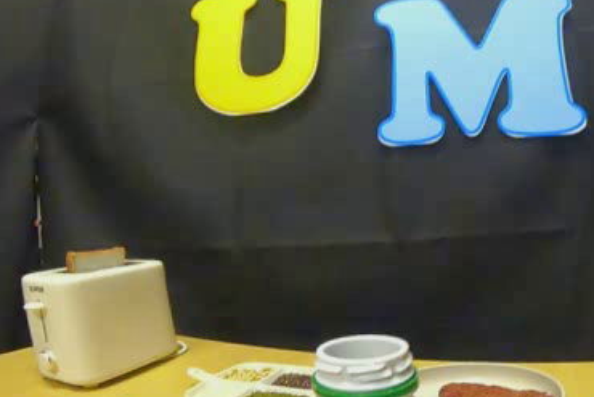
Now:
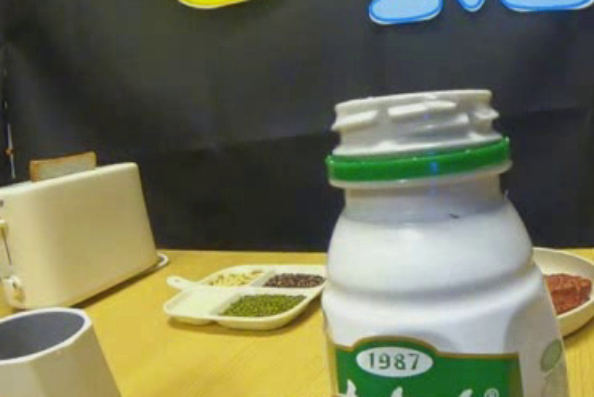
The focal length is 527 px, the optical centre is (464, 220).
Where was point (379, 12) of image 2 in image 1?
[387, 134]
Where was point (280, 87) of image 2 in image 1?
[293, 199]
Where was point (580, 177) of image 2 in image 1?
[566, 294]
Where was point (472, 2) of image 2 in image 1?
[473, 127]
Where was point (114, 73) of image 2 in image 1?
[142, 164]
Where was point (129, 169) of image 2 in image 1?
[155, 267]
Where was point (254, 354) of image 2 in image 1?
out of view
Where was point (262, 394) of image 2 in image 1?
out of view
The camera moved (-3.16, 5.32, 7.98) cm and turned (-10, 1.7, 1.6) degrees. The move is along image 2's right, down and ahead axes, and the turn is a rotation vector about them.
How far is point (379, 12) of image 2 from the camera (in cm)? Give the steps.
Same point in image 1: (387, 134)
Lens distortion: too large to triangulate
Estimated depth ~ 78.2 cm
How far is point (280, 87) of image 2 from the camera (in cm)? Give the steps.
Same point in image 1: (293, 199)
Lens distortion: too large to triangulate
Estimated depth ~ 82.8 cm
